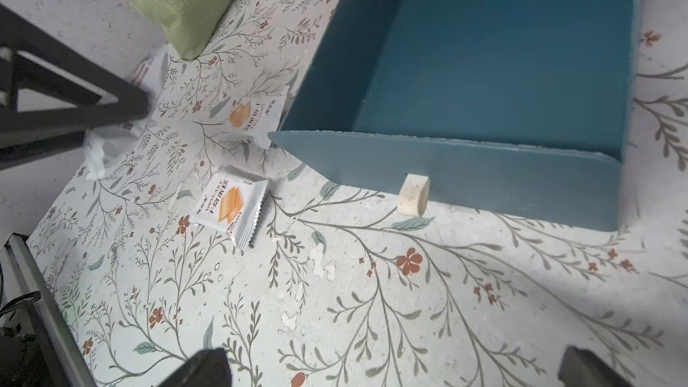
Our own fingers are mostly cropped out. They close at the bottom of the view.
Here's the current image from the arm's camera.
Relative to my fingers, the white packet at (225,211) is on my left.
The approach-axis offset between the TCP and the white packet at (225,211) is 19 centimeters.
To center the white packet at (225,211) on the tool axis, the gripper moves 14 centimeters to the left and 7 centimeters down.
